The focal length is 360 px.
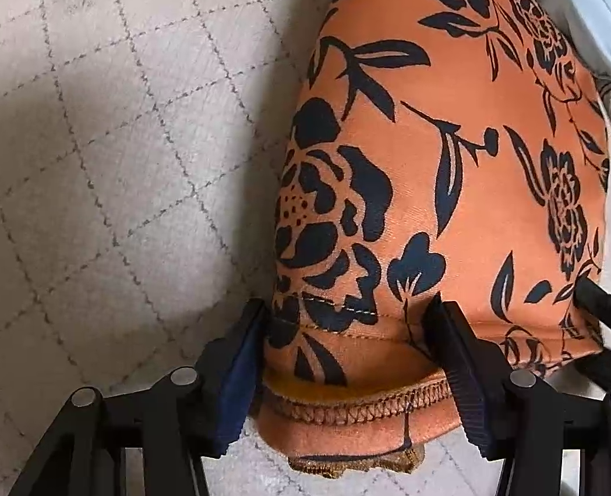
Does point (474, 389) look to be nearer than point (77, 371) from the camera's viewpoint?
Yes

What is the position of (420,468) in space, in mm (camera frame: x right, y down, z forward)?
(56, 118, 158)

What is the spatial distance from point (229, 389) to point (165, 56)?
0.419 feet

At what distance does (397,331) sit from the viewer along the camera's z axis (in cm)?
10.9

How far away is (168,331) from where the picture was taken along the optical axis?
119 mm

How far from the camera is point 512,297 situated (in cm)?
13.8

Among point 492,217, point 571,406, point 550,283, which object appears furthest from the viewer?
point 550,283

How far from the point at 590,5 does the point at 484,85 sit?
426mm

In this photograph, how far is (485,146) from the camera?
0.413ft

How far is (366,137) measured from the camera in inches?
4.24

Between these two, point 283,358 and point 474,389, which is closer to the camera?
point 474,389

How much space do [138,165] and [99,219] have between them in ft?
0.08

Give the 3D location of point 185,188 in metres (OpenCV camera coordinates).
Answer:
(-0.045, -0.021, 0.128)

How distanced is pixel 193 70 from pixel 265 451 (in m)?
0.15

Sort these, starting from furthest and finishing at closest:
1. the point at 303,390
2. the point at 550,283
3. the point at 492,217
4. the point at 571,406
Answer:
the point at 550,283, the point at 492,217, the point at 303,390, the point at 571,406

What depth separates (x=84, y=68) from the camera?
111 millimetres

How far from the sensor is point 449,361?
0.10 m

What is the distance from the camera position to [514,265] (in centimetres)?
13.7

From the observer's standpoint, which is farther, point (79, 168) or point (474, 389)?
point (79, 168)

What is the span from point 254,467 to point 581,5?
1.900 ft

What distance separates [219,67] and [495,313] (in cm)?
15.7

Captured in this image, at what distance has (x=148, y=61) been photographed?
0.405 feet

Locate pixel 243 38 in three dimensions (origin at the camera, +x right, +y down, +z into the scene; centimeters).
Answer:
(-3.1, -9.5, 14.5)
